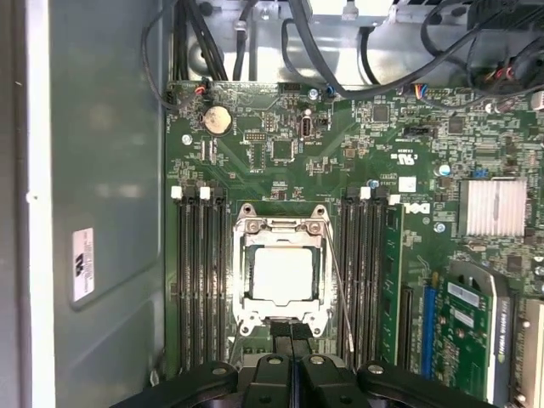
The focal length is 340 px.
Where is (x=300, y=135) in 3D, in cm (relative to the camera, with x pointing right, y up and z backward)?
(2.2, 5.6, -25.9)

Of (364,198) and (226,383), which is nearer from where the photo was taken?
(226,383)

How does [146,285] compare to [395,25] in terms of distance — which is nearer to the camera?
[146,285]

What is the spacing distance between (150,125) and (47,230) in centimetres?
14.1

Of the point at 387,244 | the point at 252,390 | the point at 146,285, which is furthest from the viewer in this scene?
the point at 387,244

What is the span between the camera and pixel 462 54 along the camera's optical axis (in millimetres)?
255

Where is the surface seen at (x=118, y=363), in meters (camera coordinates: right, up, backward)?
(-0.090, -0.091, -0.196)

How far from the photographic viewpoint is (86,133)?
15.0 centimetres

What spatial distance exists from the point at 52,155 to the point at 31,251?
3.3 cm

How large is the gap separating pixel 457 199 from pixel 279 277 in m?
0.153

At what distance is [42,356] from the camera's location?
0.113 meters

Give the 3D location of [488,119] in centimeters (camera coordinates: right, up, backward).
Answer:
(16.9, 6.9, -26.0)

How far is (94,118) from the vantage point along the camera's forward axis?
15.8 centimetres

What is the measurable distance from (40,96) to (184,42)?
189 millimetres

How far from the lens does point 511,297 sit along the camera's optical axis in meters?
0.197

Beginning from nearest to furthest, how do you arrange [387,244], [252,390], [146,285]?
[252,390], [146,285], [387,244]

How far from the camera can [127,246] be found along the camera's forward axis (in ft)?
0.652

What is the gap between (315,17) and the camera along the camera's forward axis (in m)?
0.179

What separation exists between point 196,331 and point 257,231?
0.094 metres

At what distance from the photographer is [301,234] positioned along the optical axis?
0.845 feet

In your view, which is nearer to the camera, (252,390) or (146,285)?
(252,390)

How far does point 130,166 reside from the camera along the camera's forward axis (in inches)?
7.95

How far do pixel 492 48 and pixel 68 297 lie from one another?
12.81 inches
